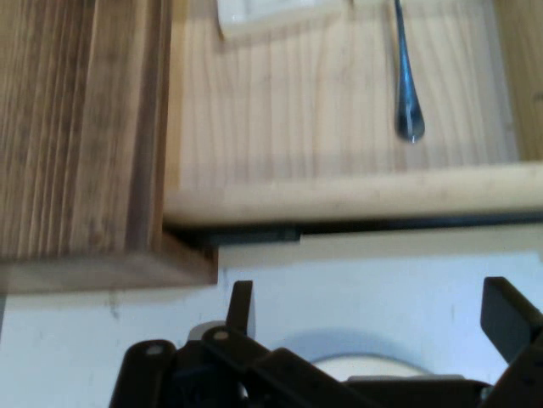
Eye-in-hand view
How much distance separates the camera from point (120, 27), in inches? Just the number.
13.4
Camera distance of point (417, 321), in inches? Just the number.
14.9
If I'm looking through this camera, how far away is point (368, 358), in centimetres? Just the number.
35.1
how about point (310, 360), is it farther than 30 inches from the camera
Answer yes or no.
No
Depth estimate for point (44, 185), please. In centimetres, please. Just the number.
31.4
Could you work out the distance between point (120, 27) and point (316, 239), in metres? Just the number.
0.211
